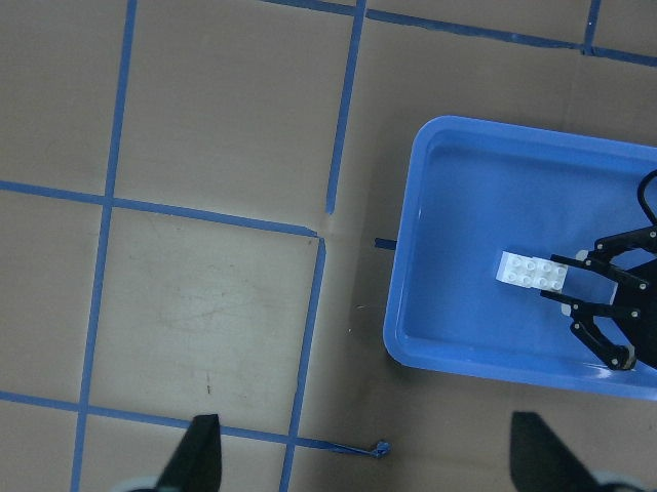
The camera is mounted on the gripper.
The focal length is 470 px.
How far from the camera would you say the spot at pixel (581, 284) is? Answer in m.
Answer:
0.524 m
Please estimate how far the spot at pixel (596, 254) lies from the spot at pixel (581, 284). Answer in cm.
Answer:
6.5 cm
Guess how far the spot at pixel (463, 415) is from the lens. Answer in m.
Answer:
0.539 m
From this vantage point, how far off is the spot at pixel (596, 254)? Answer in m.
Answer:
0.470 m
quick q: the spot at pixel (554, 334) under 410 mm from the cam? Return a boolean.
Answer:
false
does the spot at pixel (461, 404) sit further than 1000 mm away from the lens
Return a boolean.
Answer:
false
